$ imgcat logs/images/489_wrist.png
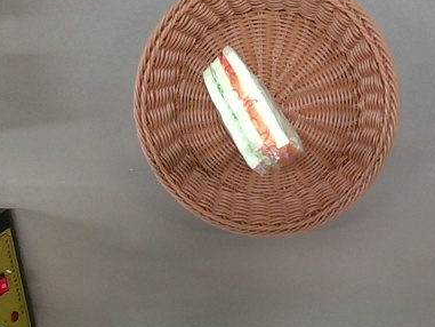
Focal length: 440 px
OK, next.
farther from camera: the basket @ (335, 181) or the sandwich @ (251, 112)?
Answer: basket
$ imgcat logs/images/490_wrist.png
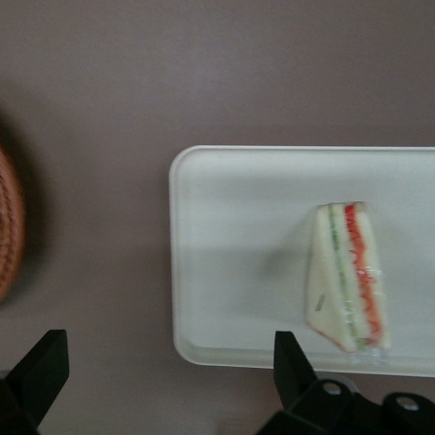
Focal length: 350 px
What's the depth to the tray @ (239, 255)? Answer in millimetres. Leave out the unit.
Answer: 398
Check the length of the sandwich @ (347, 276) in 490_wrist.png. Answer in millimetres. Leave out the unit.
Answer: 147
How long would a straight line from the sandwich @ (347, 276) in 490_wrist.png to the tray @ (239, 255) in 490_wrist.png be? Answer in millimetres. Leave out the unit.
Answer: 118
